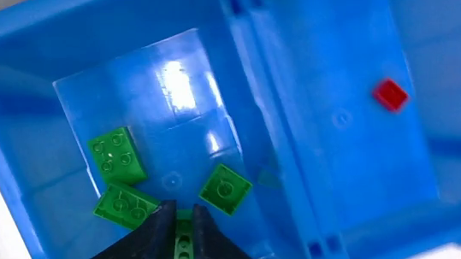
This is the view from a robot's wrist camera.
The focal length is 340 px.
Q: Which way along the image's horizontal axis does the red lego at 388,93 need to go to meet the blue bin at 248,67? Select left or right.
(A) right
(B) left
A: B
Q: With the gripper held fixed, is a leftward move what the tiny green brick at 225,189 needs to line up with it?
(A) Yes
(B) No
A: A
Q: Image-space vertical direction needed to move the red lego at 388,93 onto the tiny green brick at 225,189: up or down?
(A) up
(B) down
A: B
Q: In the camera image, is the tiny green brick at 225,189 up or down from the blue bin at 248,67?
(A) down
(B) up
A: A
Q: Does 300 millimetres of forward motion overshoot the red lego at 388,93, in terms of where the gripper's fingertips end up?
(A) Yes
(B) No
A: A
Q: If the robot picked up the blue bin at 248,67 and carried it to the red lego at 388,93, would that object end up farther from the camera or closer to it than where it started?
(A) farther
(B) closer
A: A
Q: To be at the tiny green brick at 225,189, must the blue bin at 248,67 go farther from the camera or closer to it?
(A) farther
(B) closer
A: A
